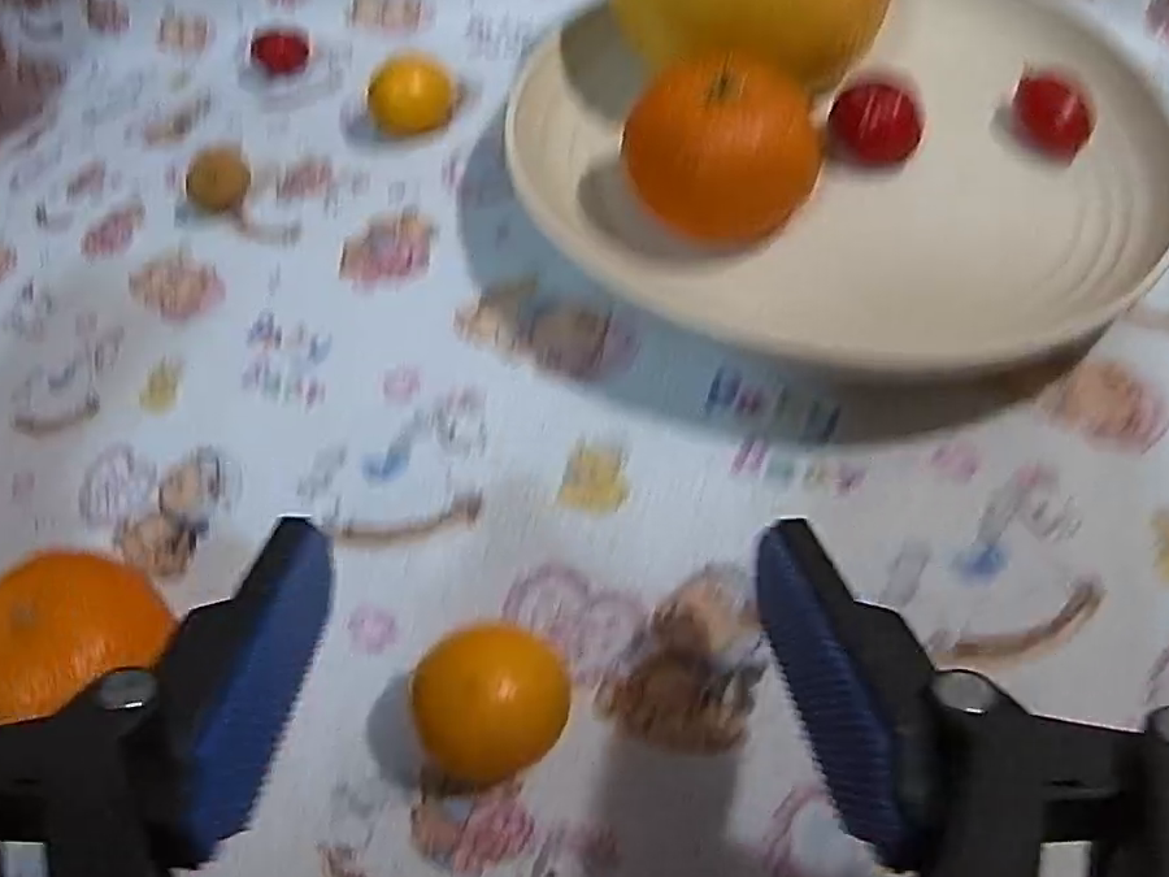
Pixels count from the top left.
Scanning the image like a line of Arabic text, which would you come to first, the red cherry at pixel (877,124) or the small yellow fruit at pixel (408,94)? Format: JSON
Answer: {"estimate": "the red cherry"}
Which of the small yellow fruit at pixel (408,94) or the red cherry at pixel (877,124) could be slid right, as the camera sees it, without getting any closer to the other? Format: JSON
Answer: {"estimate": "the red cherry"}
